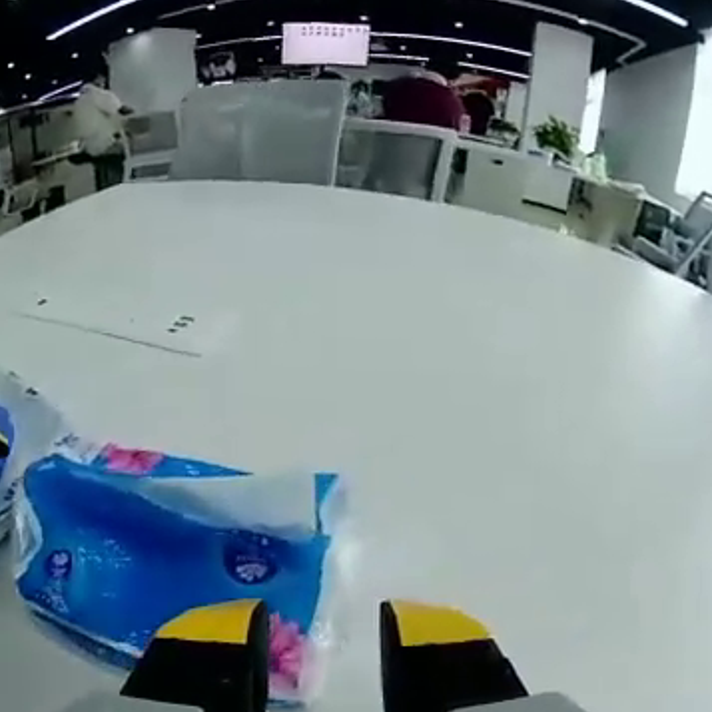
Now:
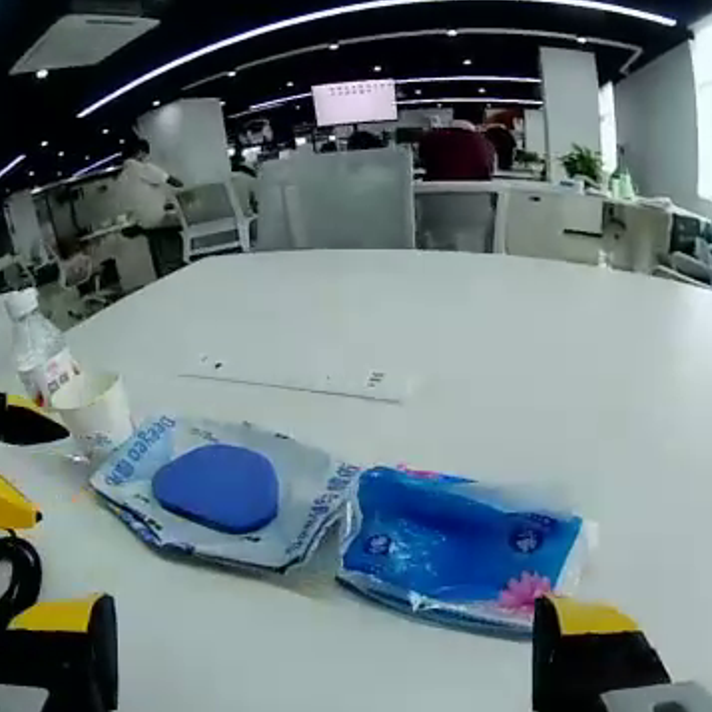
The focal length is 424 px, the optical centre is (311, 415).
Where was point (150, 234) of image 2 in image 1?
[96, 162]
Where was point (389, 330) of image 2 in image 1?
[243, 267]
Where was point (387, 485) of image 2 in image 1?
[61, 480]
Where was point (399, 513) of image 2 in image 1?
[86, 519]
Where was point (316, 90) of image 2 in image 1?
[286, 28]
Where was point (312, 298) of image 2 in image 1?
[185, 229]
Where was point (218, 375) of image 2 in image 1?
[36, 314]
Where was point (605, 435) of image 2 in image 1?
[475, 436]
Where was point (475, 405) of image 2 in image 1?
[295, 370]
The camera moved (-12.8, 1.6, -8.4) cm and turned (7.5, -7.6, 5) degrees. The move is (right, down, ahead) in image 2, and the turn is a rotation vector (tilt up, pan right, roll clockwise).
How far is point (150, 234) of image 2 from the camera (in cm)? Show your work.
In image 1: (96, 162)
Lens distortion: too large to triangulate
Estimated depth ≈ 317.6 cm
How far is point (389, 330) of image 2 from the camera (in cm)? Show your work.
In image 1: (243, 267)
Lens distortion: too large to triangulate
Estimated depth ≈ 54.3 cm
